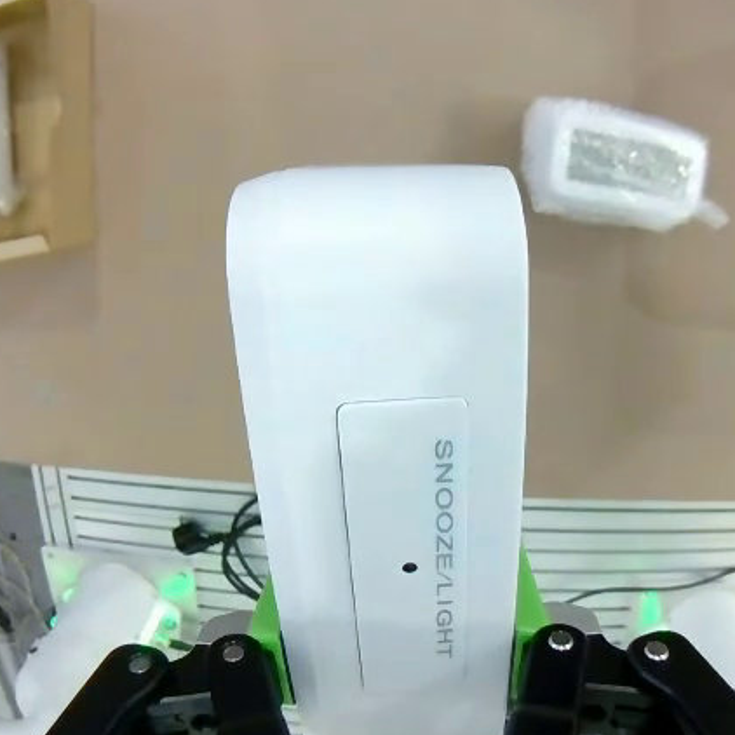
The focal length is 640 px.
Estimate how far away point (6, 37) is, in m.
0.485
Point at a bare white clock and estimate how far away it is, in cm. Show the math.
Pixel: (377, 396)
Edge pixels: (251, 465), (522, 458)
Size in pixels = √((522 - 251)² + (465 - 458)²) = 271 px
Actual size ≈ 4.3 cm
Depth = focal length · actual size / size in pixels = 640 · 4.3 / 271 = 10.2 cm
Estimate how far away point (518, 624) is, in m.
0.113
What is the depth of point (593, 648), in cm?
10.5
